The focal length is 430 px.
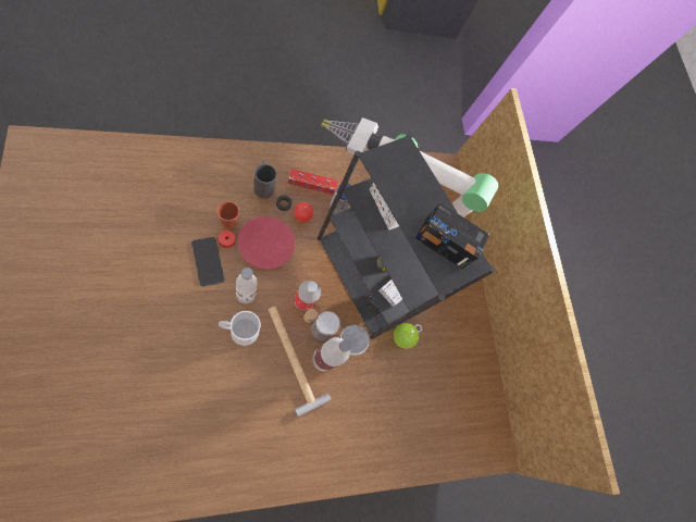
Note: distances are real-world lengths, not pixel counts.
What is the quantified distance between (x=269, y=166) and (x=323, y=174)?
0.232m

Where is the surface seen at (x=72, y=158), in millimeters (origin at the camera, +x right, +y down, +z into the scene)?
(-890, -332, 1383)

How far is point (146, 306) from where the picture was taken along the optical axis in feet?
4.227

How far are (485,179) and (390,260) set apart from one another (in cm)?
41.7

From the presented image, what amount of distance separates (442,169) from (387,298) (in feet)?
1.428

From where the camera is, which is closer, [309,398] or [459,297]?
[309,398]

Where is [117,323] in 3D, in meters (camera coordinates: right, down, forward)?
(-0.673, 0.183, 1.254)

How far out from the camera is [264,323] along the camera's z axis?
1354mm

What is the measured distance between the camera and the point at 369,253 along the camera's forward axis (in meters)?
1.319

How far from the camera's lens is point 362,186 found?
1187 mm

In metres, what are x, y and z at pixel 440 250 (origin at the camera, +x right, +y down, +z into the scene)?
(0.207, -0.023, 0.953)

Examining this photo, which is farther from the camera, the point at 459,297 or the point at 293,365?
the point at 459,297

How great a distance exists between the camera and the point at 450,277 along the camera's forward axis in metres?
0.956

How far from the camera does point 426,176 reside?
1032 mm

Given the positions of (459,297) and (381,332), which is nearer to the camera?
(381,332)

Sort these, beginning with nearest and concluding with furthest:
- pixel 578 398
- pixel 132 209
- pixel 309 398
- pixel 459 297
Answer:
1. pixel 578 398
2. pixel 309 398
3. pixel 132 209
4. pixel 459 297

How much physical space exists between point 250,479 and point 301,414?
0.714ft

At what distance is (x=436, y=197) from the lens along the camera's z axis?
1019 millimetres

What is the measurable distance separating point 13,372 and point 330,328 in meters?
0.862

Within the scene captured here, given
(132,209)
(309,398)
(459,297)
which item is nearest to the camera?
(309,398)

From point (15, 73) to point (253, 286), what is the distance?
73.91 inches

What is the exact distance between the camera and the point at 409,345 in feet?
4.523

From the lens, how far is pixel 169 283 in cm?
132.6
